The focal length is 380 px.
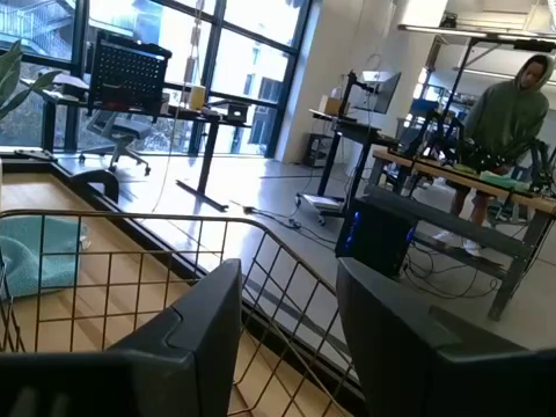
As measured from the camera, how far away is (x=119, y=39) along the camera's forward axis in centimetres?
225.3

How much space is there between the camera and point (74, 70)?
3504 millimetres

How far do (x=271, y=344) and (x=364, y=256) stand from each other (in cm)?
270.4

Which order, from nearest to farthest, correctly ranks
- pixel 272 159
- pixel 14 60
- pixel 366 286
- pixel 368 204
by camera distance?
pixel 366 286 → pixel 14 60 → pixel 368 204 → pixel 272 159

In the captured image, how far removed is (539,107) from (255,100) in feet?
11.586

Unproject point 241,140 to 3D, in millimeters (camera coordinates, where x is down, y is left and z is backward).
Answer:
(-1002, 548, -5549)

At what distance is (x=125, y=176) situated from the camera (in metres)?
3.732

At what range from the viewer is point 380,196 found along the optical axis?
304.0cm

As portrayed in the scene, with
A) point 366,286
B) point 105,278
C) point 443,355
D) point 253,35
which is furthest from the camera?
point 253,35

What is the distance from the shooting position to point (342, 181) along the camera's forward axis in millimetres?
5104

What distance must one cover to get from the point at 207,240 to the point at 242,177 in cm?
208.7

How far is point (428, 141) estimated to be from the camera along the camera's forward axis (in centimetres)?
309.0

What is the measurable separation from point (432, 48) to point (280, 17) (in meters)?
2.179

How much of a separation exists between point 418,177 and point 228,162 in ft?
9.577

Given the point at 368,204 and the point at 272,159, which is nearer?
the point at 368,204

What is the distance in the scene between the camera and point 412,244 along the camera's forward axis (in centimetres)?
336.0

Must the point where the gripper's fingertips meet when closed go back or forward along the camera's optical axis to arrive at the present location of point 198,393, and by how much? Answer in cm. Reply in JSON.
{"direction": "back", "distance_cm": 5.2}

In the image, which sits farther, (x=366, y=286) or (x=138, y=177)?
(x=138, y=177)

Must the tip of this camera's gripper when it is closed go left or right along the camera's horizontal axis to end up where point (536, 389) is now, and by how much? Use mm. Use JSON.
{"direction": "right", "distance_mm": 23}

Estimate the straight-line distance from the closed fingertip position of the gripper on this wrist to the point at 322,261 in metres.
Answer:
2.872

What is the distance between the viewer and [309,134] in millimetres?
6210

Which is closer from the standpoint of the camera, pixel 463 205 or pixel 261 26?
pixel 463 205

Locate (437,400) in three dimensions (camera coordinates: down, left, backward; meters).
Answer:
(0.030, -0.025, -0.059)

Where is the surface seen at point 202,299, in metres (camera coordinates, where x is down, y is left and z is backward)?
(0.019, 0.016, -0.076)

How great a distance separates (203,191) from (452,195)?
2.287m

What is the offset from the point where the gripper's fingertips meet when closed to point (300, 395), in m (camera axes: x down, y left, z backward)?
(0.145, -0.015, -0.219)

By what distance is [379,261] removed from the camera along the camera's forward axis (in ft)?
9.613
